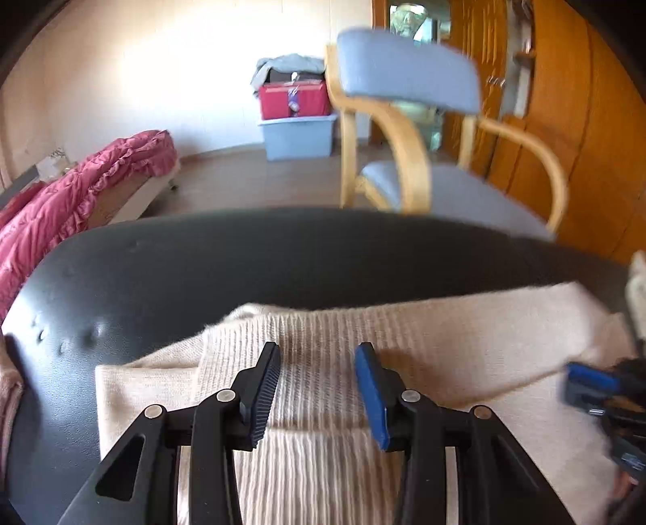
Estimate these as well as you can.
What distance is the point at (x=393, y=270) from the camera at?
Close to 21 centimeters.
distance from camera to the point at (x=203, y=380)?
The point at (x=203, y=380) sits about 12 centimeters away.
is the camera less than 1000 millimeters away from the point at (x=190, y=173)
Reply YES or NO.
NO.
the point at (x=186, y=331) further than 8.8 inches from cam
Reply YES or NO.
NO.
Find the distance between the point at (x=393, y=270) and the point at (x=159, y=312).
The distance is about 21 centimeters.
